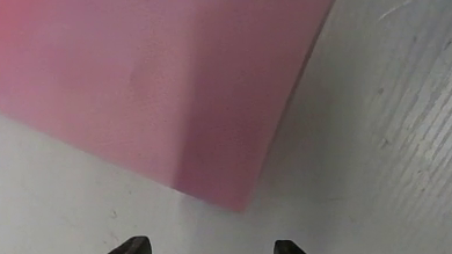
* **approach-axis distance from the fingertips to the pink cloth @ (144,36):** 0.058 metres
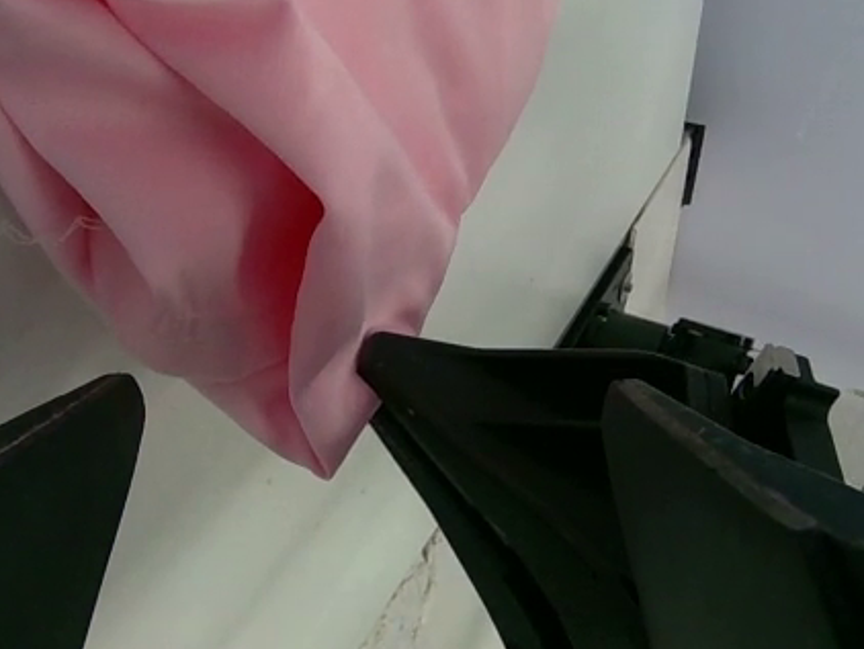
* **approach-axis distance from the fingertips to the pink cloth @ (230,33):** 0.045 metres
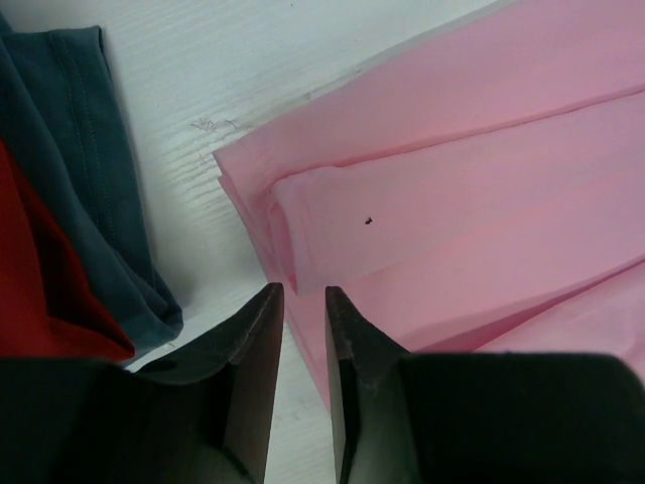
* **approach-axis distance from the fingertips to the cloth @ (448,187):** 0.068 metres
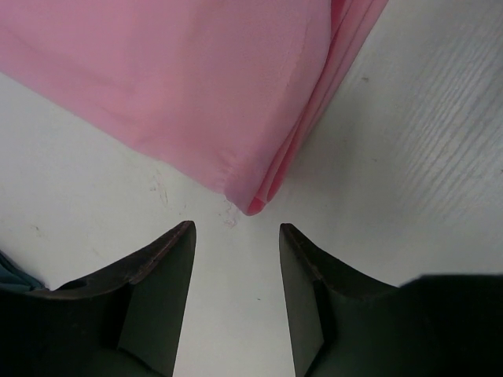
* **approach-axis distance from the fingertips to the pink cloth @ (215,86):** 0.068 metres
